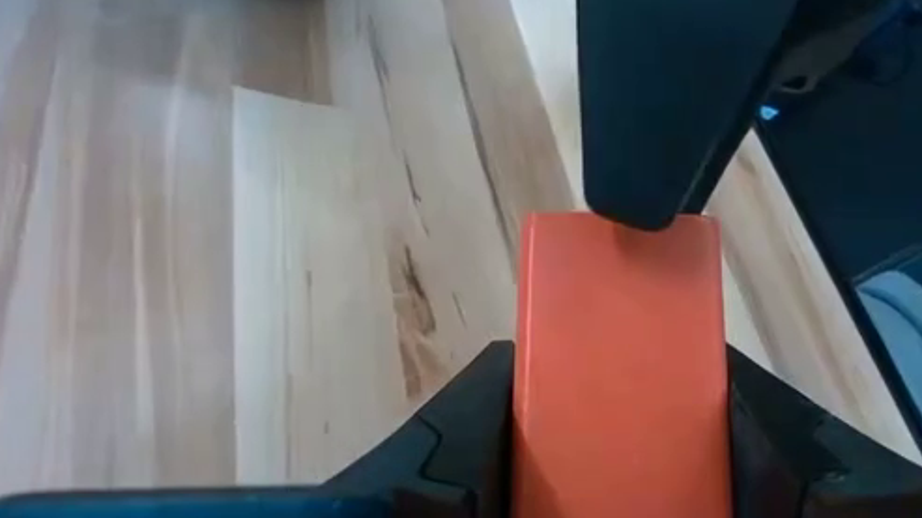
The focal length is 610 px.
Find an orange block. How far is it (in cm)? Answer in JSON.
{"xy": [623, 507], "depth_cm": 7.8}
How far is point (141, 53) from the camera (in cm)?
18.0
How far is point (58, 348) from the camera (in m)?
0.131
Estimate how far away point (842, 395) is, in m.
0.294
